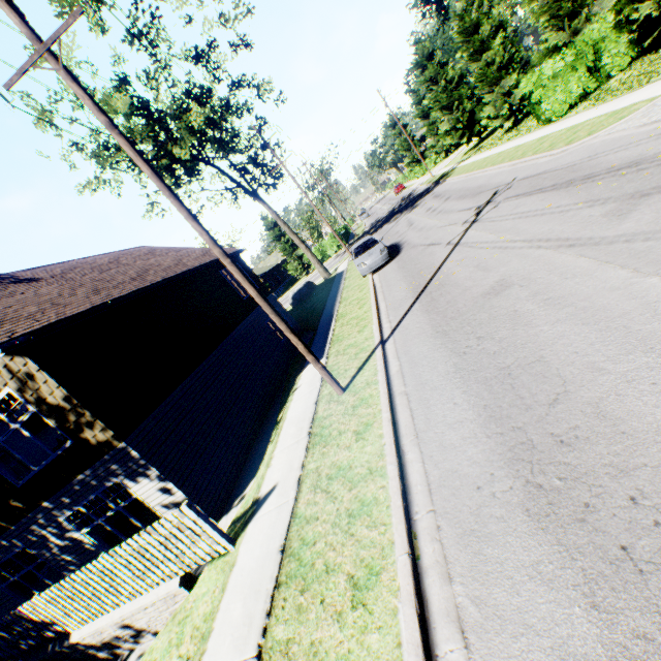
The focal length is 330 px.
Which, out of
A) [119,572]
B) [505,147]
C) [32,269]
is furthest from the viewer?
[505,147]

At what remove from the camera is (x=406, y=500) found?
4.39m

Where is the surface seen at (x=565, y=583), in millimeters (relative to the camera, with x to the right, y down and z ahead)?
(1909, 2052, 2686)

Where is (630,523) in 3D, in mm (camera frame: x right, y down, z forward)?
(2459, 1579, 2709)

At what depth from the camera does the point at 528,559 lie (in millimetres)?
2980

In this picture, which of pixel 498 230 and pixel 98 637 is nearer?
pixel 98 637

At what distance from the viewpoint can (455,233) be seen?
13344mm

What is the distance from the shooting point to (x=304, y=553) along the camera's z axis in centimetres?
470

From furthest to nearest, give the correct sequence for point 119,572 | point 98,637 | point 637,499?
1. point 98,637
2. point 119,572
3. point 637,499

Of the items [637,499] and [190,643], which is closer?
[637,499]

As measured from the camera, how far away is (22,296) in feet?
35.4

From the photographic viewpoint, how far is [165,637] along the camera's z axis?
5.61 metres

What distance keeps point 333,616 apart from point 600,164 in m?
12.0

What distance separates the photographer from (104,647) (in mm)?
7484

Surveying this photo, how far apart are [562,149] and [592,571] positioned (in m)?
15.0

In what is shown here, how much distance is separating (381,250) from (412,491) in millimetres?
14359

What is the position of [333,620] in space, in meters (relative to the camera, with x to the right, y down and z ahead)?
(0.03, 3.17, 3.62)

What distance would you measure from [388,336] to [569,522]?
6.65m

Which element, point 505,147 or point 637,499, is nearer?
point 637,499

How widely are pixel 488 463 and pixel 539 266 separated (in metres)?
4.80

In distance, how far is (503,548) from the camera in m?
3.18

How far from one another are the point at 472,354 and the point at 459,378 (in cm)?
61

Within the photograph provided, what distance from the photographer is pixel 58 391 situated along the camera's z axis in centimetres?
820
